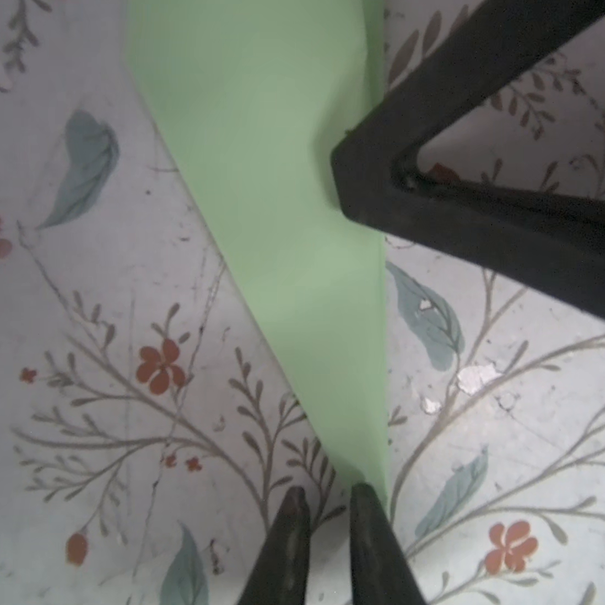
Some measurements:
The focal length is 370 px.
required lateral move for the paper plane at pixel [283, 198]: Left
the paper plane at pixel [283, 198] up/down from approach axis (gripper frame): 2.6 inches up
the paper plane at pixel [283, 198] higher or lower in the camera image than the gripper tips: Higher
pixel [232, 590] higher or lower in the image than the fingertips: Lower
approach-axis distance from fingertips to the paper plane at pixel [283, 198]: 1.2 inches
